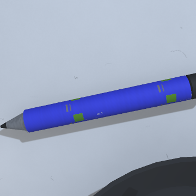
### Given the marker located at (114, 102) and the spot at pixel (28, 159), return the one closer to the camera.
The marker located at (114, 102), by the look of it.

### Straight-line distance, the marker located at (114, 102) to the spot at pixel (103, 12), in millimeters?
Around 48 millimeters, point to point.

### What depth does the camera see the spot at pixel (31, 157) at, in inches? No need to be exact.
I'd say 7 inches.

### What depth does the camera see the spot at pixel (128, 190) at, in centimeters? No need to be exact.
Roughly 18 centimeters.

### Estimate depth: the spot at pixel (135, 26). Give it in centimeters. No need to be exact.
Somewhere near 16 centimeters.

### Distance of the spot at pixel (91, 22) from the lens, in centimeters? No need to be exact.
Around 16 centimeters.

